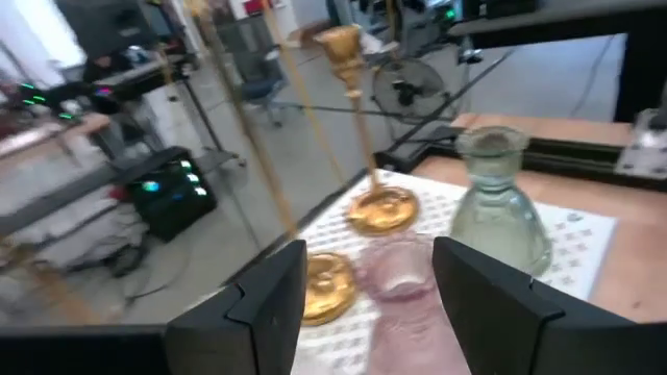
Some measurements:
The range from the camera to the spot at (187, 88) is 270 cm.
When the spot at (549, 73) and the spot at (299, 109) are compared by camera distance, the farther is the spot at (299, 109).
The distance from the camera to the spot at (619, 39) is 66 cm.
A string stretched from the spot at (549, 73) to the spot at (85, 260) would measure 396 cm.
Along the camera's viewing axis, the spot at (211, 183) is 275 cm out.
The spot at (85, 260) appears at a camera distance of 231 cm.
